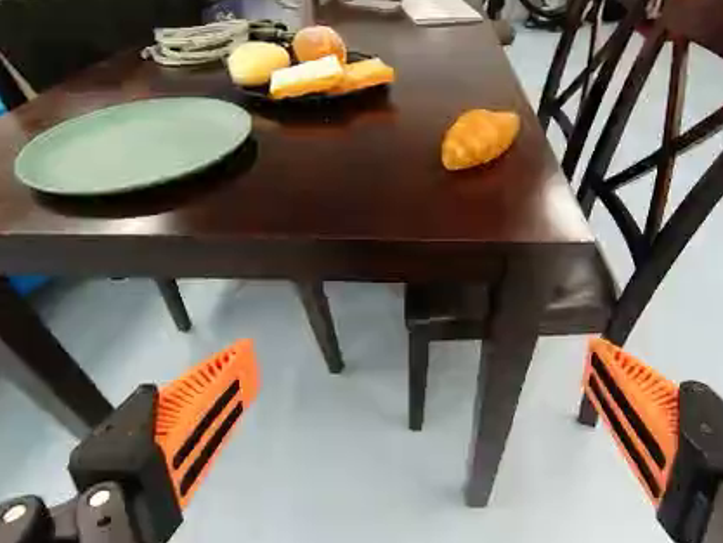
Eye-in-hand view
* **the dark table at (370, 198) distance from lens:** 17 in.
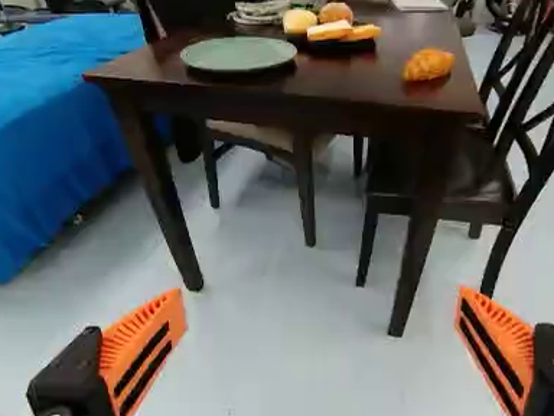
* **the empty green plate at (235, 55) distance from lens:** 32 in.
